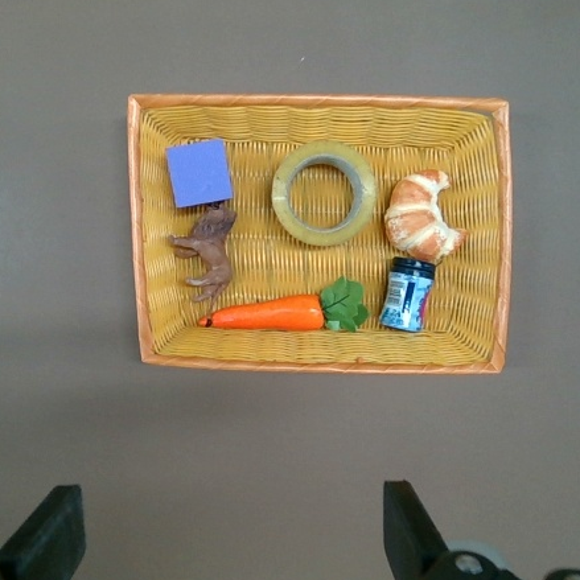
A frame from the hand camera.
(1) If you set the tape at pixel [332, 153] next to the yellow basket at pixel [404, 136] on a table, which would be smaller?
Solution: the tape
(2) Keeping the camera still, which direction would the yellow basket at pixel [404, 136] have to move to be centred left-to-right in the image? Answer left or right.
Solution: left
